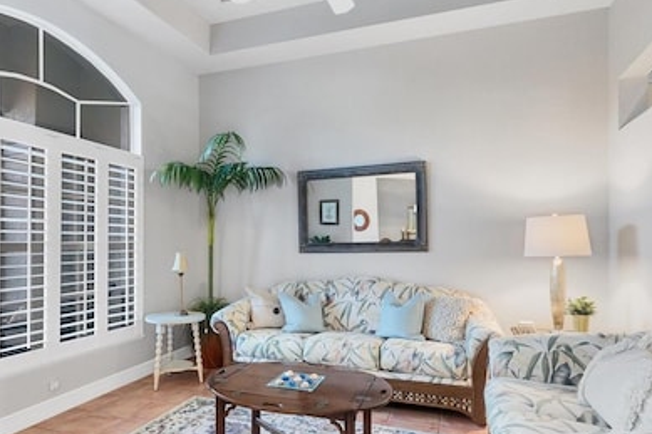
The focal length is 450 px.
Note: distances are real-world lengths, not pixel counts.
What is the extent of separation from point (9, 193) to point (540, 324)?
4.25 meters

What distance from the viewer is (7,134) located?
2871 mm

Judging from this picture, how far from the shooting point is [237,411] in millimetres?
3328

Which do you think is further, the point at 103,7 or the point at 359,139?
the point at 359,139

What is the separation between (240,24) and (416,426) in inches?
156

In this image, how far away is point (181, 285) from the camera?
14.1 ft

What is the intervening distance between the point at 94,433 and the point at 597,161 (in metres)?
4.38

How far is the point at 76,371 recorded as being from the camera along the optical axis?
10.9 feet

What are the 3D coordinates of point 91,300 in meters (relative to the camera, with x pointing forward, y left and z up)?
(3.54, 1.96, -0.70)

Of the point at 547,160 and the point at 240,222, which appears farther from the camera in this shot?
the point at 240,222

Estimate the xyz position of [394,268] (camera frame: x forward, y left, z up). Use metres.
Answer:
(4.37, -0.63, -0.51)

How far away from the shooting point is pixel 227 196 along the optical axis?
4.94 meters

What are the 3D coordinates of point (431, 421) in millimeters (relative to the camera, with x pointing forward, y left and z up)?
(3277, -744, -1482)

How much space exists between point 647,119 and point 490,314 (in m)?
1.73

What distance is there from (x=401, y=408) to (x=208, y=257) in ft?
8.39

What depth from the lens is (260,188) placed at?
4.79 metres

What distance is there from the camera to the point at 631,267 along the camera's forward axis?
3470mm

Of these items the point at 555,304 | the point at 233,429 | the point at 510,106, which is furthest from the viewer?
the point at 510,106

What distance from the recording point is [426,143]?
4.38m

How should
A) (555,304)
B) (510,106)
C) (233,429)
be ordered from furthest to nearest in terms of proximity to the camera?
1. (510,106)
2. (555,304)
3. (233,429)

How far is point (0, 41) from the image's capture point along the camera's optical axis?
116 inches

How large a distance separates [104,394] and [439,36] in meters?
4.37
